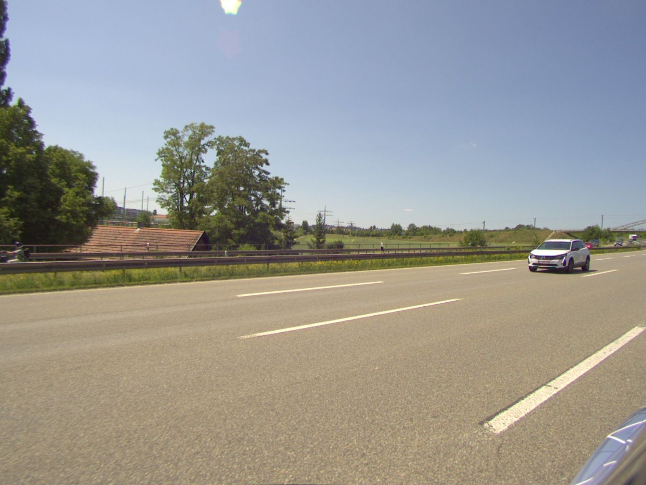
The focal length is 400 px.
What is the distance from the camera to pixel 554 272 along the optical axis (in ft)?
64.5

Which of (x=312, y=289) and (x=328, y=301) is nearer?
(x=328, y=301)

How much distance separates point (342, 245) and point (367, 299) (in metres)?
34.2

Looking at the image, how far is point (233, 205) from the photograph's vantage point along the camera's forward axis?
3587cm

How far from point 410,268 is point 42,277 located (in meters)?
16.3

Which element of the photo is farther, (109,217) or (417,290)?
(109,217)

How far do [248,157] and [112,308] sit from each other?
3201 centimetres

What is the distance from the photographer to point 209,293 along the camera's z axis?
1066 cm

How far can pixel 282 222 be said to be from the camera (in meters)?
37.0

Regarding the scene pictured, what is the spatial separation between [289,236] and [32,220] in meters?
24.7

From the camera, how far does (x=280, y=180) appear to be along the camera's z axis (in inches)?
1509

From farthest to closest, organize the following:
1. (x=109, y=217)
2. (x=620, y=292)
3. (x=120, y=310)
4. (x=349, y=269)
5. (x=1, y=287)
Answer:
(x=109, y=217) → (x=349, y=269) → (x=620, y=292) → (x=1, y=287) → (x=120, y=310)

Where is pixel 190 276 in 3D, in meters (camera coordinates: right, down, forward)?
(-4.85, 1.18, 14.41)

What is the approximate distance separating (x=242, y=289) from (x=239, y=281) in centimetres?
192

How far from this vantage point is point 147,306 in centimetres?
855

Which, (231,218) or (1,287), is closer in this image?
(1,287)

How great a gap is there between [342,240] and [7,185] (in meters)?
30.4

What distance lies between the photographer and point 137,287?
11731mm

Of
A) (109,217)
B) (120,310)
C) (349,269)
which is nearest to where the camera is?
(120,310)

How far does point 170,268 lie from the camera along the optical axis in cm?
1416

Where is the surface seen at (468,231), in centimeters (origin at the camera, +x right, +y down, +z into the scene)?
(2616, -185, 7423)

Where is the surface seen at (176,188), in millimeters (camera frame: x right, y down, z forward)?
(-17821, -6271, 47572)

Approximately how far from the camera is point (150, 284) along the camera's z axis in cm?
1270
